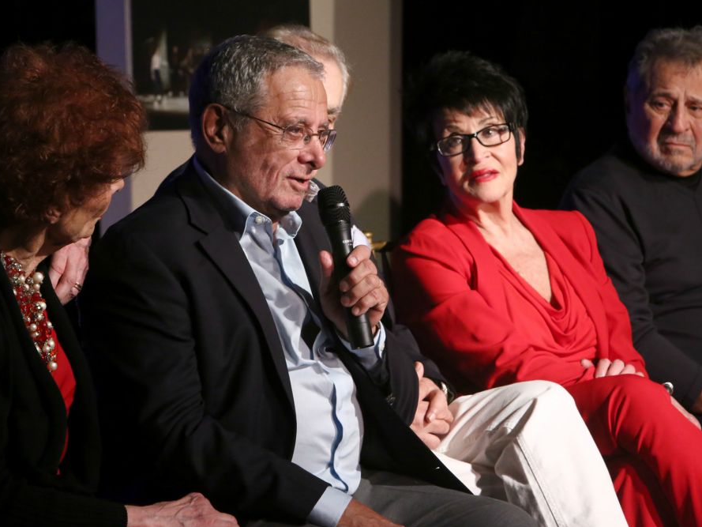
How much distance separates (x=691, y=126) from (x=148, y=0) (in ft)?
6.56

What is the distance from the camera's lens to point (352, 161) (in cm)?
755

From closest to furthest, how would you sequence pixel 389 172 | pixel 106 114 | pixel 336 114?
pixel 106 114
pixel 336 114
pixel 389 172

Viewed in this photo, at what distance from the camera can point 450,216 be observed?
572 cm

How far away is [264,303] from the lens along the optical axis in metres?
3.89

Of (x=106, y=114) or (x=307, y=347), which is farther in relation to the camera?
(x=307, y=347)

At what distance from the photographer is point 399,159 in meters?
7.98

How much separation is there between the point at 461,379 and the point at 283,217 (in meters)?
1.32

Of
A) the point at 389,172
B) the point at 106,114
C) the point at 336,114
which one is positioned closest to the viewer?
the point at 106,114

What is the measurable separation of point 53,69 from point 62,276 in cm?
127

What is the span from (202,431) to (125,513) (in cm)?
48

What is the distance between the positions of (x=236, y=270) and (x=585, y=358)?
1.87 metres

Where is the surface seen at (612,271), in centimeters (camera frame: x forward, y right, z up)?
(619, 86, -3)

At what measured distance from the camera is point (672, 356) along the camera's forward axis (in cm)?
588

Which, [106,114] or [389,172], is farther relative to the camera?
[389,172]

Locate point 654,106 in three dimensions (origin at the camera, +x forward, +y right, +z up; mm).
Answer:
(6638, 1069, 554)

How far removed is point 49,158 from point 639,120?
3871 mm

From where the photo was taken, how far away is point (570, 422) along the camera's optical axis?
14.3 feet

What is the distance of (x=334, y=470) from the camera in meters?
4.02

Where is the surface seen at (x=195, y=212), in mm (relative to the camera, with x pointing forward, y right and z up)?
(3927, -325, 105)

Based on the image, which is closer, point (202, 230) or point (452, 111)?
point (202, 230)

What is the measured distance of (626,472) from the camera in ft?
15.7

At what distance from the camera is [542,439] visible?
169 inches
